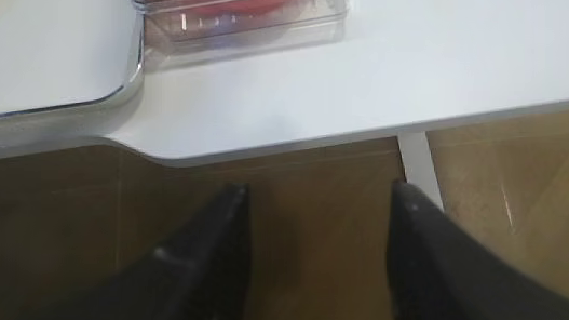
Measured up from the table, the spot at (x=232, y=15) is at 2 cm.
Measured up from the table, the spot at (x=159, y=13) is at 4 cm.
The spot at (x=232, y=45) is 0 cm above the table.
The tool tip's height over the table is 18 cm.
